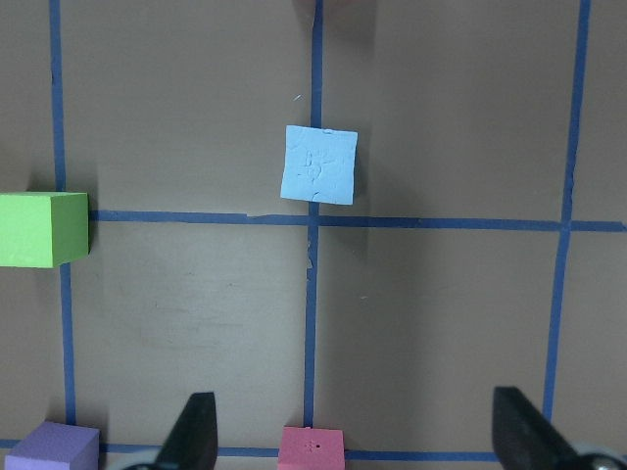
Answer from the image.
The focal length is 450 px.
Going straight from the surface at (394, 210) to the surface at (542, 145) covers 15 centimetres.
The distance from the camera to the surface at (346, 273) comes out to 44 centimetres.
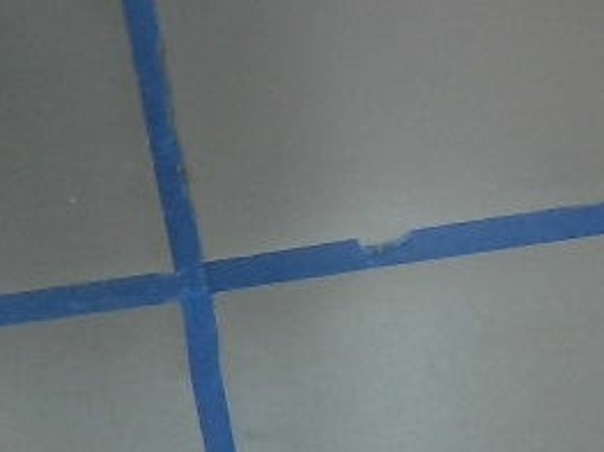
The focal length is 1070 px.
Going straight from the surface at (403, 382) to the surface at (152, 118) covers 11 centimetres.
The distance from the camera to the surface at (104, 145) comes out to 34 centimetres.
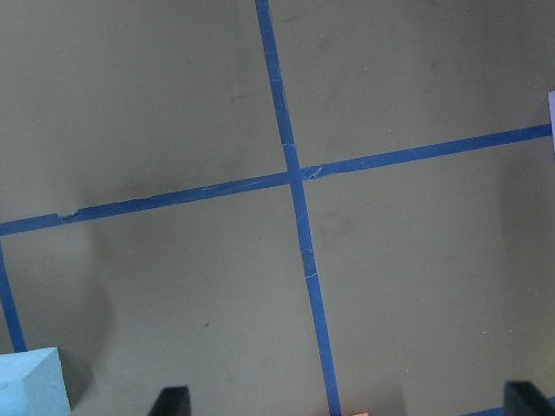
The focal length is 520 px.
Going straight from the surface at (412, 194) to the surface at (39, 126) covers 30 centimetres.
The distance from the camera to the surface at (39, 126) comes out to 41 centimetres.
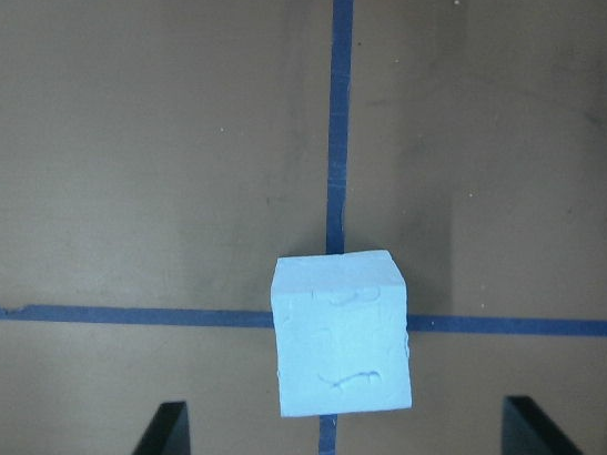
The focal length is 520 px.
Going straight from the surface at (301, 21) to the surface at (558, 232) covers 17 centimetres.
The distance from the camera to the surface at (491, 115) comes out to 26 centimetres.
